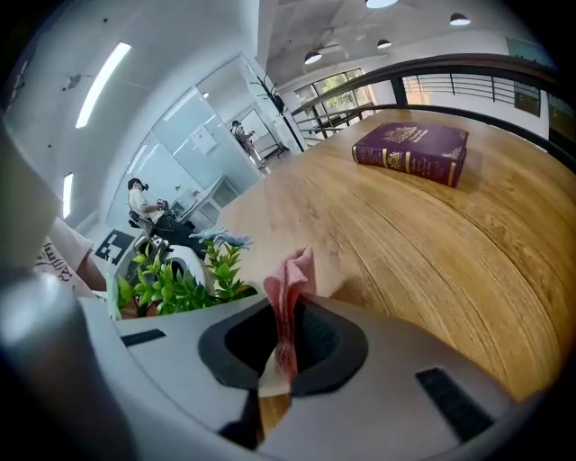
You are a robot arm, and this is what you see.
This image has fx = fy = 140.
### How far does the camera sit from the cloth at [291, 296]?
87 millimeters.

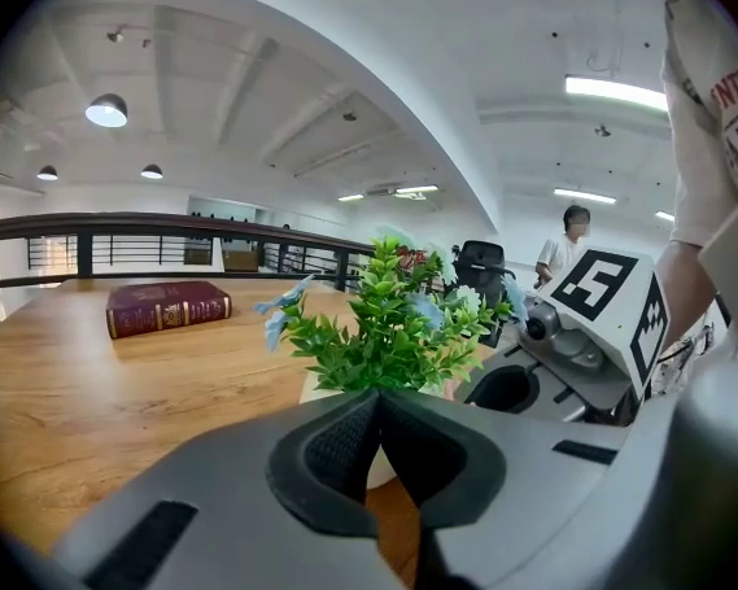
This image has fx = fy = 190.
### How far does the camera sit from the point at [511, 134]?
2204 millimeters.

